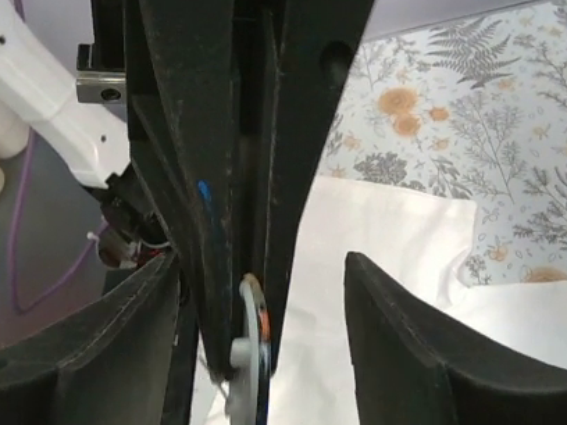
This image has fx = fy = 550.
For the fingers to line up with the small pale stud at 238,350, the hand should shift 0.4 cm left.
